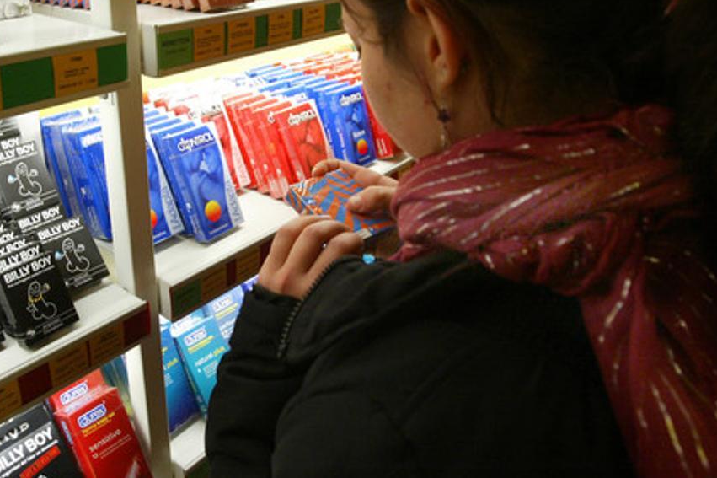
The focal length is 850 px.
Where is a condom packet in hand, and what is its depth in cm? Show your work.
Location: (334, 202)
Opposite edges: (294, 185), (392, 228)
Size in the image = sqrt((392 - 294)^2 + (228 - 185)^2) = 107 px
Physical size: about 9.5 cm
Depth = focal length * physical size / size in the image = 850 * 9.5 / 107 = 75.5 cm
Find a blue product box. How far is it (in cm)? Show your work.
Location: (203, 182)
Opposite edges: (186, 130), (221, 236)
Size in the image = sqrt((221 - 186)^2 + (236 - 130)^2) = 112 px
Physical size: about 12.5 cm
Depth = focal length * physical size / size in the image = 850 * 12.5 / 112 = 94.9 cm
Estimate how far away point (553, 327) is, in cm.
46.8
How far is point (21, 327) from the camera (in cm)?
76.6
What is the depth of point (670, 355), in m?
0.449
